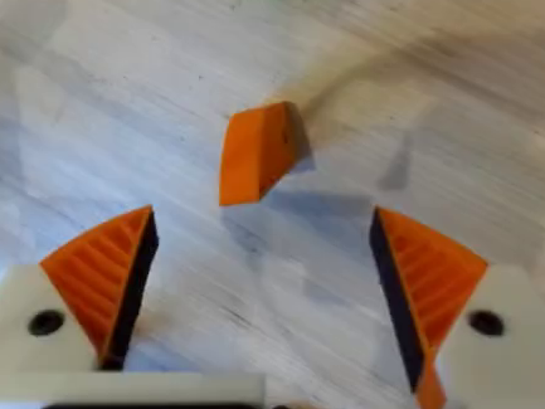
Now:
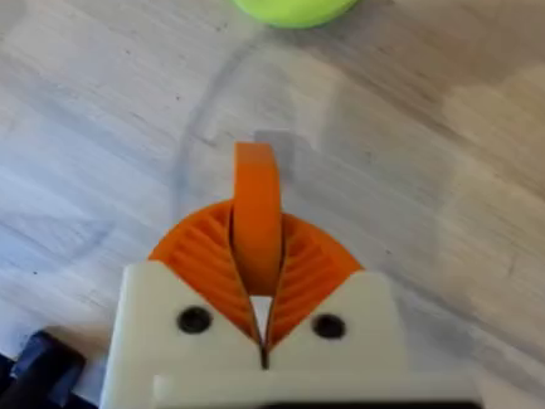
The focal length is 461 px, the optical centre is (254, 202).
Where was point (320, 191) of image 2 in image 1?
[343, 162]
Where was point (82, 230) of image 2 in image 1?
[119, 213]
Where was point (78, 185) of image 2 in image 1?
[114, 169]
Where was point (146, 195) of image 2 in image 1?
[175, 175]
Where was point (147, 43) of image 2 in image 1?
[170, 26]
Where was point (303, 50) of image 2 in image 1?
[316, 17]
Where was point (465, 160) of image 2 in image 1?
[496, 118]
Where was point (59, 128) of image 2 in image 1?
[97, 115]
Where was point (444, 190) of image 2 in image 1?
[477, 153]
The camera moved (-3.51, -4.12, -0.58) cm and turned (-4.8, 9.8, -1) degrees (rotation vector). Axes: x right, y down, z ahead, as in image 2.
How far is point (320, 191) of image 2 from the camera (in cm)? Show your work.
In image 1: (343, 162)
Lens distortion: small
With the camera's turn undone = (343, 162) rotated by (4.8, -9.8, 1) degrees = (265, 125)
Disparity in y = 125 − 191 = -66 px
Pixels from centre = 125 − 202 = -77 px
Depth = (focal length × move down − pixels from centre × move ahead) / disparity = (461 × (-4.12) − (-77) × (-0.58)) / (-66) = (-1899.32 − 44.66) / (-66) = -1943.98 / (-66) = 29.5 cm
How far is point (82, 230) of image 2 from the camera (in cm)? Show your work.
In image 1: (119, 213)
Lens distortion: small
With the camera's turn undone = (119, 213) rotated by (4.8, -9.8, 1) degrees = (28, 170)
Disparity in y = 170 − 230 = -60 px
Pixels from centre = 170 − 202 = -32 px
Depth = (focal length × move down − pixels from centre × move ahead) / disparity = (461 × (-4.12) − (-32) × (-0.58)) / (-60) = (-1899.32 − 18.56) / (-60) = -1917.88 / (-60) = 32.0 cm
